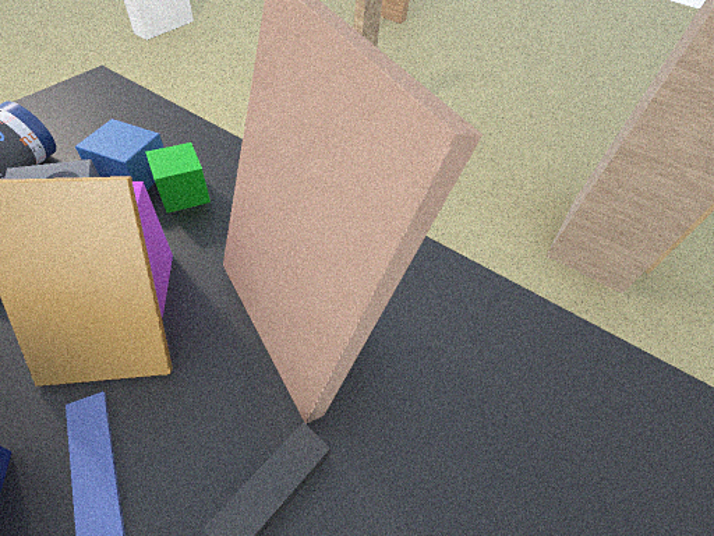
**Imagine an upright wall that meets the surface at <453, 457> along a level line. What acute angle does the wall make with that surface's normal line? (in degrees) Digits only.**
0

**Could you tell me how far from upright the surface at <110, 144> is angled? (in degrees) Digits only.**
90

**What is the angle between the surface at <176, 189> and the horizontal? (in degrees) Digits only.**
90

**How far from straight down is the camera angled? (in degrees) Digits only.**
38

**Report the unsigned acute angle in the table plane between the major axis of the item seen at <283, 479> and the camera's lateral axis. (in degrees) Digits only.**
49

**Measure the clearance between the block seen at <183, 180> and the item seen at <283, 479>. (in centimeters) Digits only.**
27.6

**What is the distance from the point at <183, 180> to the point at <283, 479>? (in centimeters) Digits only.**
30.6

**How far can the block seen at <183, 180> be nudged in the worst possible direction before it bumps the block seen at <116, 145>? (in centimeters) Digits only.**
0.6

